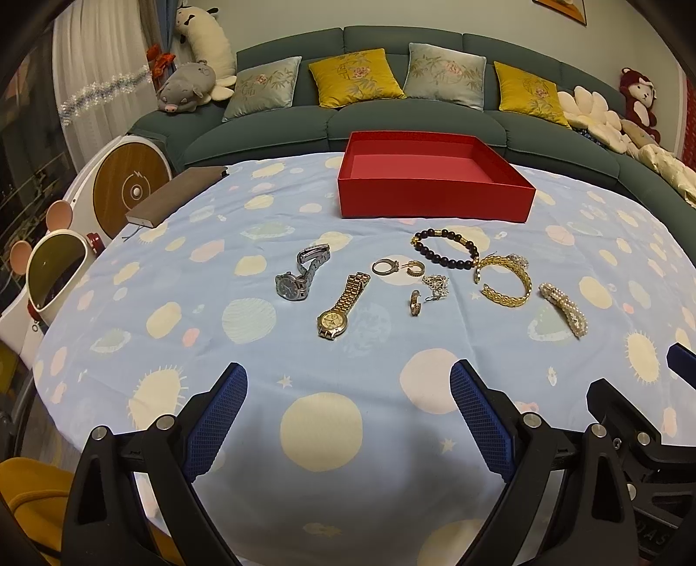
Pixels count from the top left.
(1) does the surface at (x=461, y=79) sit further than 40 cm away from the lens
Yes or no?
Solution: Yes.
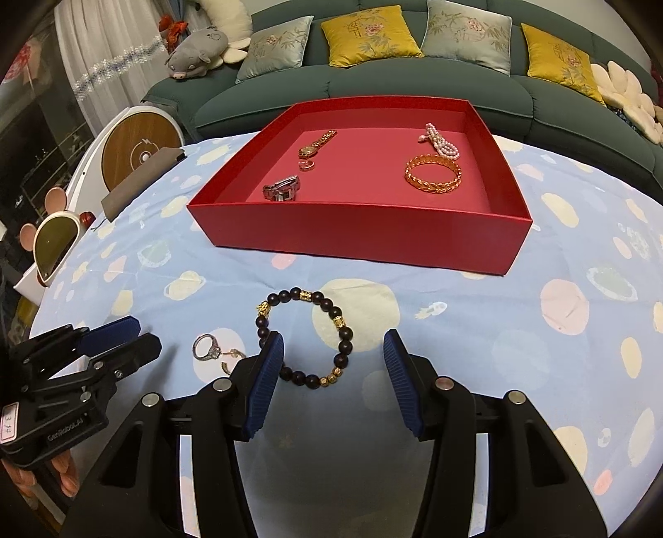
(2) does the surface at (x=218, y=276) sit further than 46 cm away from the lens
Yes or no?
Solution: No.
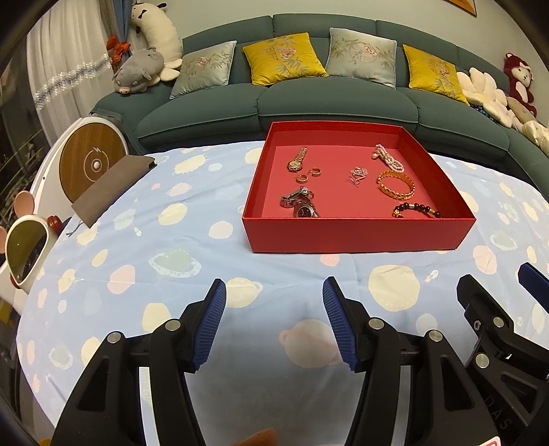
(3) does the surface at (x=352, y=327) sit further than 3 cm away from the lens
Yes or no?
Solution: Yes.
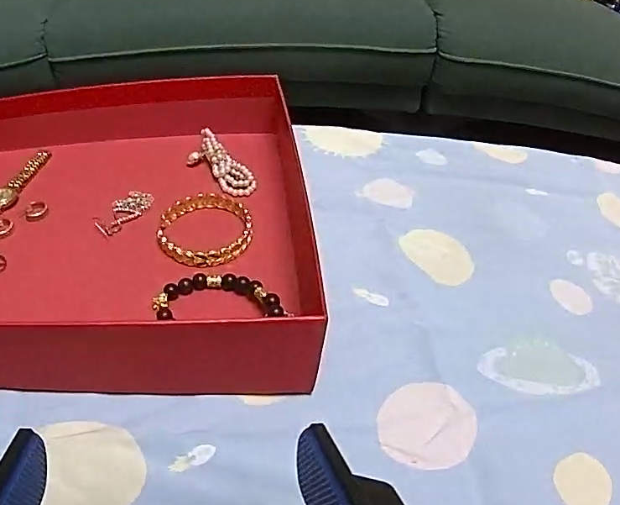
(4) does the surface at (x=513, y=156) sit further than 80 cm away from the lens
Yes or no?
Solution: No.
